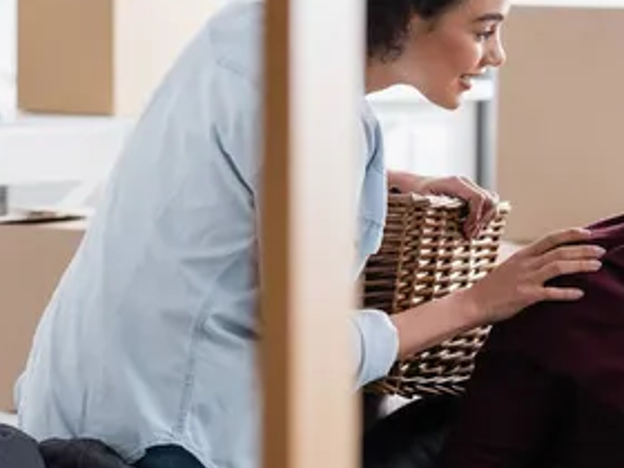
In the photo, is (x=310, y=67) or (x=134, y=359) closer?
(x=310, y=67)

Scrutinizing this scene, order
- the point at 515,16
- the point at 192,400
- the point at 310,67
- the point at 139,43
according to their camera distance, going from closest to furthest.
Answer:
the point at 310,67, the point at 192,400, the point at 515,16, the point at 139,43

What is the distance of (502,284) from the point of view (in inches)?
142

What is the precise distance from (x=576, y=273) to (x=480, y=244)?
166mm

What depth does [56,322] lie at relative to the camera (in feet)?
11.1

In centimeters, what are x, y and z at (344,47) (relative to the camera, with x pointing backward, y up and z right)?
(-119, 7, 1)

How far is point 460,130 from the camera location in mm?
8345

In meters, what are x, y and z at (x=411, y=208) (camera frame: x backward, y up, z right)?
(-3.66, 0.03, 0.11)

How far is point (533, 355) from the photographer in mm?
3622

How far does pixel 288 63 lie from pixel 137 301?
2.22m

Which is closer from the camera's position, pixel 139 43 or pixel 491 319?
pixel 491 319

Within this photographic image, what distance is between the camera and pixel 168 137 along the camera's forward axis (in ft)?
10.6

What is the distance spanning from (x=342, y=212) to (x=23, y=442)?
1.73m

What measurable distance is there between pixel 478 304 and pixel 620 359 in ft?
0.61

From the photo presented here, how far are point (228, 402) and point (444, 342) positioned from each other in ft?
1.59

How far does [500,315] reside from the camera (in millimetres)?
3604

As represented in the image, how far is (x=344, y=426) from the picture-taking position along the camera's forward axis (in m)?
1.21

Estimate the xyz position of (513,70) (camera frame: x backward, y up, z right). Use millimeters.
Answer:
(-4763, 242, 298)

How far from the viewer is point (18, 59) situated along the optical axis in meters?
6.21

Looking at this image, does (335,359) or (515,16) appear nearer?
(335,359)

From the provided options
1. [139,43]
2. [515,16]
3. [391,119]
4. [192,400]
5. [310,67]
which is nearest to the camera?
[310,67]

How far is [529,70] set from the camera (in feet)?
15.5

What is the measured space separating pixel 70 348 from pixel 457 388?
0.62 m
